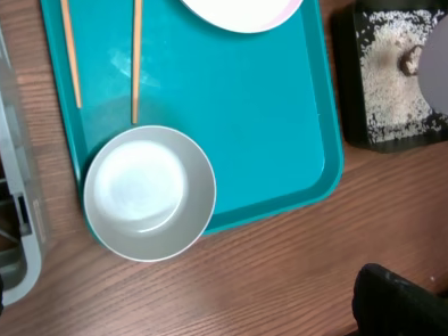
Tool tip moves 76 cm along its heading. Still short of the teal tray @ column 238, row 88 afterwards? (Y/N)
N.
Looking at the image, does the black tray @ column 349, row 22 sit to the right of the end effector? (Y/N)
Y.
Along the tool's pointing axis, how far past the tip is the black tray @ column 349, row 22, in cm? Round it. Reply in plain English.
Along where the gripper points, the separation between its tips and the black tray @ column 349, row 22 is 37 cm.
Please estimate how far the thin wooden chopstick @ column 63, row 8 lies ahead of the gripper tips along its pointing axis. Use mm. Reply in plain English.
The along-axis distance from the fingertips to the thin wooden chopstick @ column 63, row 8 works out to 294 mm.
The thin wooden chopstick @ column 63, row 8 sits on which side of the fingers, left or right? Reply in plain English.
The lateral correction needed for the thin wooden chopstick @ column 63, row 8 is to the left.
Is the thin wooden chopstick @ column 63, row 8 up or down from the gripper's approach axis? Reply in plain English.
For pointing at the thin wooden chopstick @ column 63, row 8, the required vertical shift in the gripper's own frame is up.
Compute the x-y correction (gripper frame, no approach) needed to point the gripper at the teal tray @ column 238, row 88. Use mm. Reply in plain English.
The in-plane displacement from the gripper axis to the teal tray @ column 238, row 88 amounts to 64 mm right and 50 mm down.
